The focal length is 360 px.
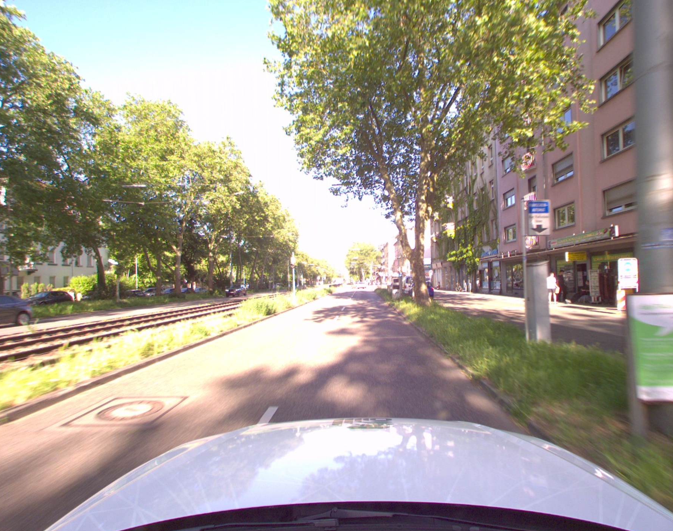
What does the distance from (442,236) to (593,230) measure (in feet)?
110

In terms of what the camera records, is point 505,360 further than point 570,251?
No

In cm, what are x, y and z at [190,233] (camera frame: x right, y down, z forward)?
(-2204, -473, 5724)

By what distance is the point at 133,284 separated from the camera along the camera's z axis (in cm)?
6083

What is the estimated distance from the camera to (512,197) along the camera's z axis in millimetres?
29032

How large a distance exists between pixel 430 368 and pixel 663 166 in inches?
173

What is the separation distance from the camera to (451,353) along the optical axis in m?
6.99

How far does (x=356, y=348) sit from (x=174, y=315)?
55.5ft

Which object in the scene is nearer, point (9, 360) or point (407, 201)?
point (9, 360)

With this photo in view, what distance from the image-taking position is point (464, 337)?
7505 millimetres

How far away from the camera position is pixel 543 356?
16.5 ft

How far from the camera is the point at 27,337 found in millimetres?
13239

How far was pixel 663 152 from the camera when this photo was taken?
9.60 ft

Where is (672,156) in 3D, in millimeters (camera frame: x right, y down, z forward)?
(2792, -894, 2902)

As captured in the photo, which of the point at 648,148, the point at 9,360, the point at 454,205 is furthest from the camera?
the point at 454,205

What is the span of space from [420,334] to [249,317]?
6.49m

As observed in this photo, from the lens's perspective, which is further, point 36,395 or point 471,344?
point 471,344

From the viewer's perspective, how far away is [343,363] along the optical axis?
6.93 m

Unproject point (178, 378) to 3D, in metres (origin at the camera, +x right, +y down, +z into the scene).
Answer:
(-2.60, 1.87, 6.12)

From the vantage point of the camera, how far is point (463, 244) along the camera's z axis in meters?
42.3

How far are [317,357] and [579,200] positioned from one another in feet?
64.0

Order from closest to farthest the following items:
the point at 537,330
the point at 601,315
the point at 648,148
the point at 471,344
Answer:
the point at 648,148 < the point at 471,344 < the point at 537,330 < the point at 601,315

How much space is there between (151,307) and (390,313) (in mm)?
25052
